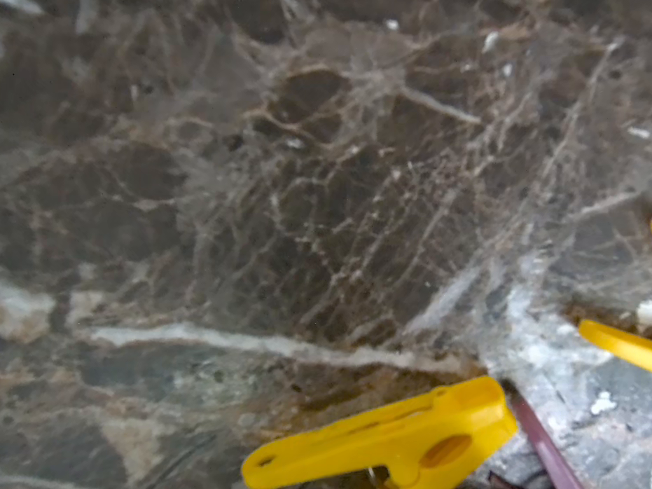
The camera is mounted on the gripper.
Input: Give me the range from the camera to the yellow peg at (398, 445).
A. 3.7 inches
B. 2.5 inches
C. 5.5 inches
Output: A
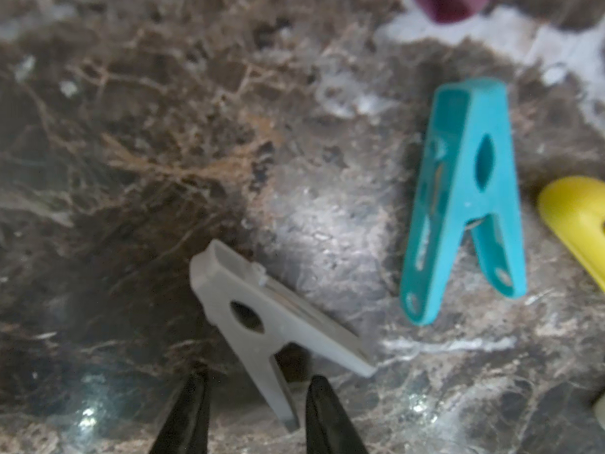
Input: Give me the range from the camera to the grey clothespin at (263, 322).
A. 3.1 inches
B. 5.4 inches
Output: A
